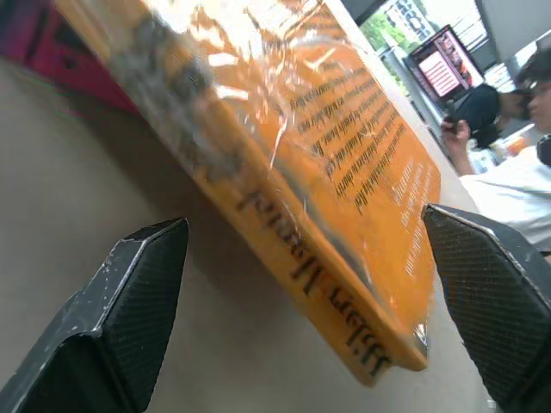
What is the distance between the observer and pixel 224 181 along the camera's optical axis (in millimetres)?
85

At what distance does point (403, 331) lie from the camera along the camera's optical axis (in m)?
0.094

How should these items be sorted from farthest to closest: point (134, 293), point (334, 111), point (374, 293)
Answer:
point (334, 111), point (374, 293), point (134, 293)

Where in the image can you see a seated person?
[516, 172]

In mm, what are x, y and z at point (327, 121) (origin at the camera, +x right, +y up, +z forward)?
(19, 31, 122)

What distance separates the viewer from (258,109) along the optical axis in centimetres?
8.9

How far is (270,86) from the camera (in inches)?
3.95

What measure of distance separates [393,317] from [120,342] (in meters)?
0.069

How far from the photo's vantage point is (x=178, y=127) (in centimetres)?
8.4

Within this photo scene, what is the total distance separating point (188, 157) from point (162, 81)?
1.9 centimetres

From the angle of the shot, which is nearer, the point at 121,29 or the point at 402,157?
the point at 121,29

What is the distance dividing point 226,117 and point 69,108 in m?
0.063

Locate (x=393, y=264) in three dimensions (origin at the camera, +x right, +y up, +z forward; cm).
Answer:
(3.7, -1.8, 10.8)

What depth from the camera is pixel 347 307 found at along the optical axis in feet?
0.294

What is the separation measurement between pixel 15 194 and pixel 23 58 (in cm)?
4.5

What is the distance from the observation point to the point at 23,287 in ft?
0.253

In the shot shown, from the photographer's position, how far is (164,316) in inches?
3.10

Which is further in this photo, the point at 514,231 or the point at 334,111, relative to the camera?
the point at 334,111
